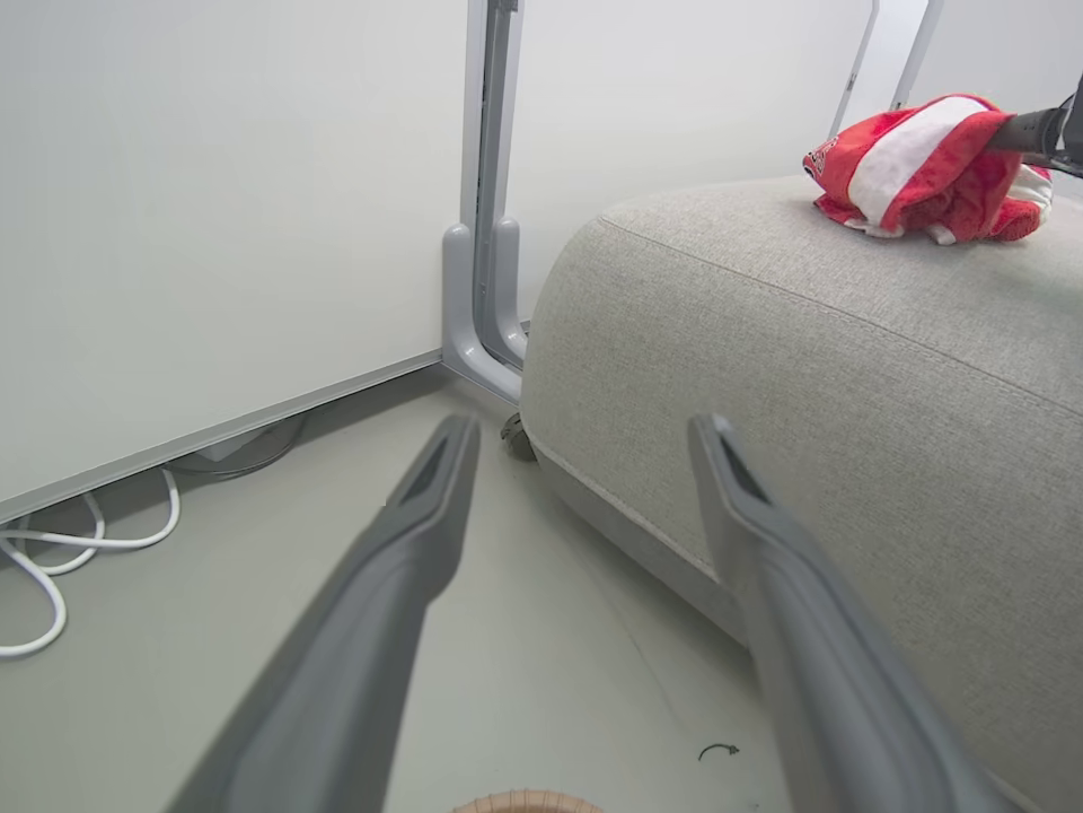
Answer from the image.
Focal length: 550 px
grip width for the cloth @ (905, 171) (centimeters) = 9
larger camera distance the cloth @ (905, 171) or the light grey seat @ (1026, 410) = cloth
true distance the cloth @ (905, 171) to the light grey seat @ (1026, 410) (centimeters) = 17
